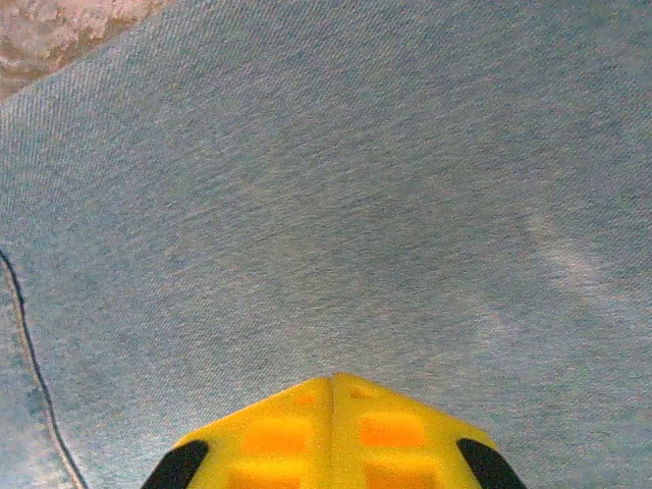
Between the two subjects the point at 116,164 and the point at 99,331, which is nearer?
the point at 116,164

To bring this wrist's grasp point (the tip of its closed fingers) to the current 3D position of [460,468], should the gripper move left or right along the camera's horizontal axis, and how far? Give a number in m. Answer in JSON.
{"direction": "right", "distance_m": 0.018}

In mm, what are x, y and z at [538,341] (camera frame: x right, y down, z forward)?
(70, 32, 132)

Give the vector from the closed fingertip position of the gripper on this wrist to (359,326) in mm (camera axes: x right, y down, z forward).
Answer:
(10, -6, 51)

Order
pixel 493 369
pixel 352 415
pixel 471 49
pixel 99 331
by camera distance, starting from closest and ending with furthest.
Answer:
1. pixel 352 415
2. pixel 471 49
3. pixel 493 369
4. pixel 99 331

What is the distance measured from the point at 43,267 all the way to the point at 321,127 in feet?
0.45

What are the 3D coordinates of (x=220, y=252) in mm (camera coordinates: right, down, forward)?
(-40, 3, 150)

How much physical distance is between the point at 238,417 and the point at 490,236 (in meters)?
0.10

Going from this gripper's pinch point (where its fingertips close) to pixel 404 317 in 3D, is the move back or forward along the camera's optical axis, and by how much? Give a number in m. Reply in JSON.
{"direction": "forward", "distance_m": 0.047}

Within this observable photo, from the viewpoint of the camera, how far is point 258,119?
0.14m

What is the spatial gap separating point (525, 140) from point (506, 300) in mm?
51

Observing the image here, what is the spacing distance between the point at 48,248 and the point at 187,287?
0.218 ft

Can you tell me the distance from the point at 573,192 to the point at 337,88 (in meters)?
0.08

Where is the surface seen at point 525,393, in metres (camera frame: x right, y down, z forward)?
(0.069, 0.052, 0.137)

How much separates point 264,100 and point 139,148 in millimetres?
53

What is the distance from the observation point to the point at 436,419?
0.07m

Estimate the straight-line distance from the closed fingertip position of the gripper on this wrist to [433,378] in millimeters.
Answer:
63

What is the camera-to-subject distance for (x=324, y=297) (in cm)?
14.5

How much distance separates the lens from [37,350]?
18.3 centimetres

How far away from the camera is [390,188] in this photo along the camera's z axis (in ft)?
0.43

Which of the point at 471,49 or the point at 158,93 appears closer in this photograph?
the point at 471,49

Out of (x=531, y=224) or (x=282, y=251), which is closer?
(x=531, y=224)

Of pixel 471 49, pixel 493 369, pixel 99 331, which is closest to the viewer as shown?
pixel 471 49

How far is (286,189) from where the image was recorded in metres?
0.14

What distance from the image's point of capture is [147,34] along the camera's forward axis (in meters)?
0.14

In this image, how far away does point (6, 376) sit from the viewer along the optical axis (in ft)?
0.63

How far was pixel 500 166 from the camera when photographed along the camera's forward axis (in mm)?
123
